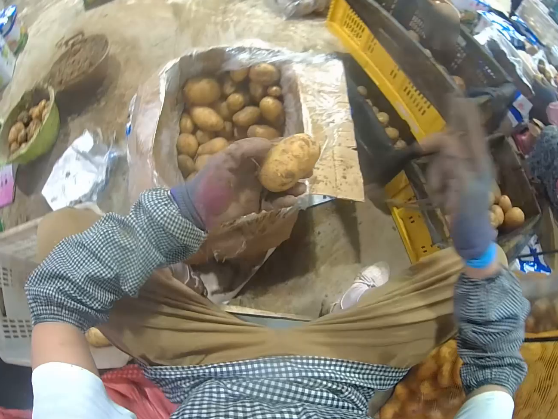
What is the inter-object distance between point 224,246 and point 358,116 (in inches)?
20.96

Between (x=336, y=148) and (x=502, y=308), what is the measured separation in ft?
1.674

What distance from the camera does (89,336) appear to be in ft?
1.851

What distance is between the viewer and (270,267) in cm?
78.3

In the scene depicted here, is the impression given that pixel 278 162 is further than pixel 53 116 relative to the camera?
No

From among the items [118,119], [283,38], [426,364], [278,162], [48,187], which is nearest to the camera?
[278,162]

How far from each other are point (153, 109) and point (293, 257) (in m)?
0.577

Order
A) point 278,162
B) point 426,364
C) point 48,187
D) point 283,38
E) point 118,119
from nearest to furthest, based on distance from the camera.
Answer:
point 278,162, point 426,364, point 48,187, point 118,119, point 283,38

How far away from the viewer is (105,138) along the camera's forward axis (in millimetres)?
823

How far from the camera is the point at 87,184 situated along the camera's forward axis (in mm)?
770

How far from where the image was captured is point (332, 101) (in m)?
0.667

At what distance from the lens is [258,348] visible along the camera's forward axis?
0.385 metres

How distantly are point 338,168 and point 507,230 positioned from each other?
81.4 cm

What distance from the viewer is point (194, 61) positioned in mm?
668

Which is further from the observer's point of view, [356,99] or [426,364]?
[356,99]

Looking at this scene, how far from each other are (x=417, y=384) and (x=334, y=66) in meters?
0.949

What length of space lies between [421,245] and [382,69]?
1.886 ft

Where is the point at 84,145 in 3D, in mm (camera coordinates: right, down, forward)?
(-711, -213, 751)

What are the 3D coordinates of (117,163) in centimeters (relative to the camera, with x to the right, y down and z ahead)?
(-57.2, -14.9, 80.1)

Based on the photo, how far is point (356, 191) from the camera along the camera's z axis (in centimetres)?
58.8

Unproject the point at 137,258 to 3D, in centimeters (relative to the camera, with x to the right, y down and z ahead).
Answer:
(-15.7, 5.6, 26.0)

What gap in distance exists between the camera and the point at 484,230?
22.4 centimetres
